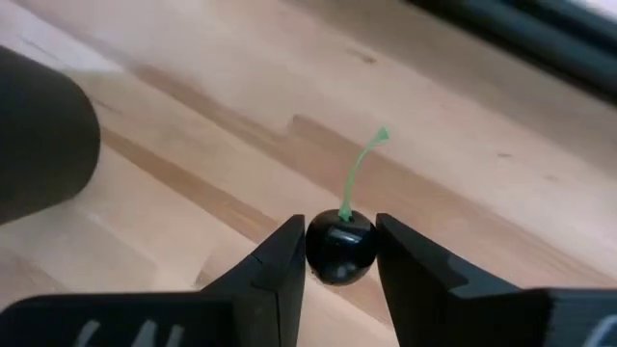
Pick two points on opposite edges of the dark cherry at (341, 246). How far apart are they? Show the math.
True size ≈ 2.1 cm
Endpoints: (341, 219), (341, 284)
Apparent size = 284 - 219 = 65 px
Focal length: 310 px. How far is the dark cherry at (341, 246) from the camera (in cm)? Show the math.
Distance = focal length · true size / apparent size = 310 · 2.1 / 65 = 10.0 cm
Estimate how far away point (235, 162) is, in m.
0.17
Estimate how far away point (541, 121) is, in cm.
14.5
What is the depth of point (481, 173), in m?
0.15
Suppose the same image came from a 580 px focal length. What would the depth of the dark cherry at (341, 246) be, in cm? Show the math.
Distance = focal length · true size / apparent size = 580 · 2.1 / 65 = 18.7 cm
